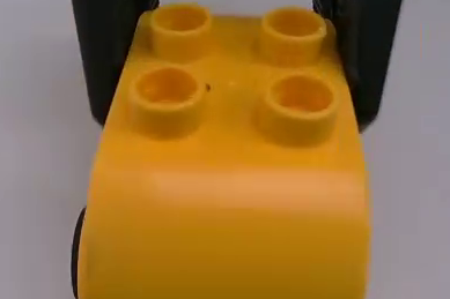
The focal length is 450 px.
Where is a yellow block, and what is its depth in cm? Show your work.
Position in the image: (227, 232)
Endpoints: (92, 173), (366, 190)
Apparent span = √((366 - 92)² + (190 - 173)²) = 275 px
Real span ≈ 3.2 cm
Distance = focal length · real span / apparent span = 450 · 3.2 / 275 = 5.2 cm
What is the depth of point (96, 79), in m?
0.07
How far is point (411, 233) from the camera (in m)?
0.13
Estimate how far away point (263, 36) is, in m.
0.07
